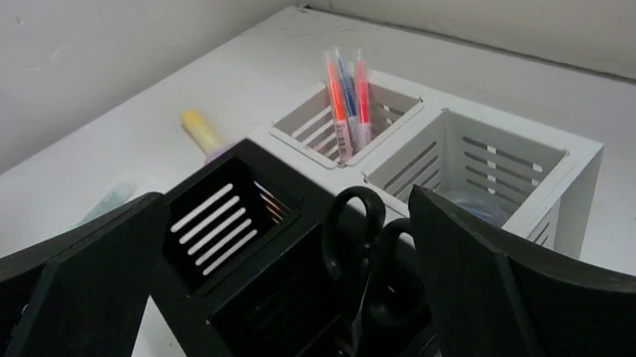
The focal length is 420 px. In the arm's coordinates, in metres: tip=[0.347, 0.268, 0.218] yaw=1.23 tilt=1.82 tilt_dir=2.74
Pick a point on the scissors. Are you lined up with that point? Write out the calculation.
Scissors: at (357, 263)
Where the gripper would land if it went straight down: (343, 346)
Gap right in the image ≈ 0.016 m
Gap up in the image ≈ 0.013 m
Image right, in the arm's axes = (cos(yaw), sin(yaw)) = (cos(1.23), sin(1.23)) = (0.334, 0.942)
Image up, in the arm's axes = (-sin(yaw), cos(yaw)) = (-0.942, 0.334)
Move = gap right · image right + gap up · image up = 0.016 · (0.334, 0.942) + 0.013 · (-0.942, 0.334) = (-0.007, 0.019) m
Goal = tip + move = (0.347, 0.268) + (-0.007, 0.019) = (0.340, 0.287) m
Distance to move = √((-0.007)² + 0.019²) = 0.02025 m
Lined up (within 0.02 m)? 0.02025 ≥ 0.02, so no
